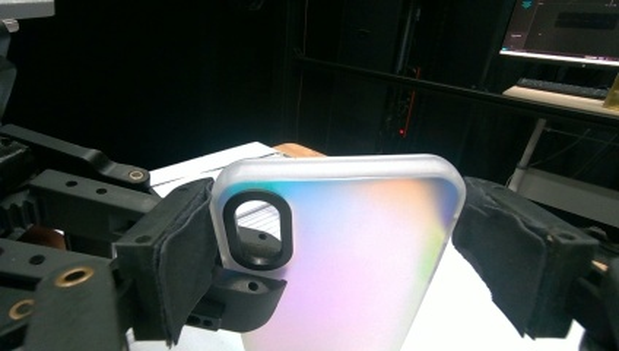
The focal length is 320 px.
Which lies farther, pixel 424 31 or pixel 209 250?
pixel 424 31

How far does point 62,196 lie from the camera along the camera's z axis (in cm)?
10.9

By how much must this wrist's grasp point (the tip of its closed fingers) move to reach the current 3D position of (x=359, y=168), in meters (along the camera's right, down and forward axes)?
(0.006, -0.008, -0.021)

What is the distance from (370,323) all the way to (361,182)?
0.214 feet

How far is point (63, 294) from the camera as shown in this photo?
0.169 feet

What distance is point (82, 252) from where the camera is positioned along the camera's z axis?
12.9 centimetres

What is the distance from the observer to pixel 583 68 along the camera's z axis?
1.262 m

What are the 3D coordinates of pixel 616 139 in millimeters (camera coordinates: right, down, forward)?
(1363, -157, 1398)

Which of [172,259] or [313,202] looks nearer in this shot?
[172,259]

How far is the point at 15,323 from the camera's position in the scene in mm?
70

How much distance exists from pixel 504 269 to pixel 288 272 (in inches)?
2.49

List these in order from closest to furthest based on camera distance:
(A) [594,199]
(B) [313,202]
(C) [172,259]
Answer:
(C) [172,259] < (B) [313,202] < (A) [594,199]

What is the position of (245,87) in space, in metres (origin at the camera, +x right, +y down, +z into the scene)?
(-0.240, -0.336, 1.211)

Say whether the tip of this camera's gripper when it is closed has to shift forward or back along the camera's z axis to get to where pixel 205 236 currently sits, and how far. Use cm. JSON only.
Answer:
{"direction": "back", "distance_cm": 2.9}

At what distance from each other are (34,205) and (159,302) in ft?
0.274

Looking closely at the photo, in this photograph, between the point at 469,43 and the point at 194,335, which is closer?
the point at 194,335

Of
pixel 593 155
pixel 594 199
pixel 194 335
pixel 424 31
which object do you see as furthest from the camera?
pixel 424 31

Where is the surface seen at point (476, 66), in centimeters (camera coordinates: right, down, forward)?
(77.9, -50.4, 146.5)

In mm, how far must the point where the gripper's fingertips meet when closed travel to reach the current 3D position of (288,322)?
53

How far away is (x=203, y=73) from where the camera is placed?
104.8cm

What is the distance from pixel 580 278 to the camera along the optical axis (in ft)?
0.207

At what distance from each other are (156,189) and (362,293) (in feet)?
1.261

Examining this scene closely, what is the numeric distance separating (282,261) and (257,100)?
1.238 metres

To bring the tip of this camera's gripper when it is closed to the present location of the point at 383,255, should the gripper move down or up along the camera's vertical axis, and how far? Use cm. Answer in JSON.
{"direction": "down", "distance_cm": 2.0}

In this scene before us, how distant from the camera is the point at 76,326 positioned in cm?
4.6

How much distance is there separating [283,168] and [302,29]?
4.495 ft

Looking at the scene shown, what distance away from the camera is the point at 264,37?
1.208m
